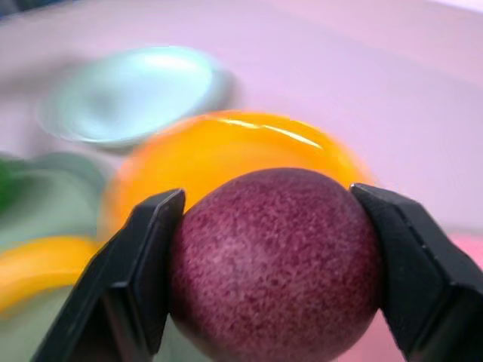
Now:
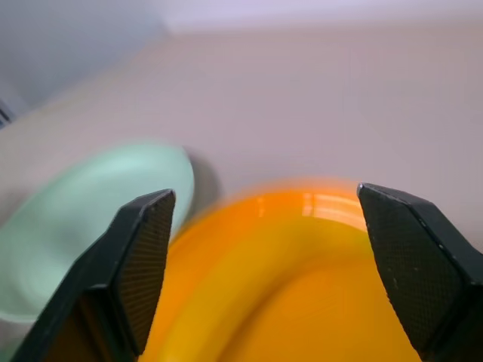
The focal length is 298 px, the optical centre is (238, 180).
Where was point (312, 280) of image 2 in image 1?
hidden
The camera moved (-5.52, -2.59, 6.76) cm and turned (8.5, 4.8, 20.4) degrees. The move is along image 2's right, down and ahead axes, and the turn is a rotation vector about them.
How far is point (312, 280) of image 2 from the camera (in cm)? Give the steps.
Same point in image 1: hidden, so can't triangulate
Depth ≈ 18.1 cm
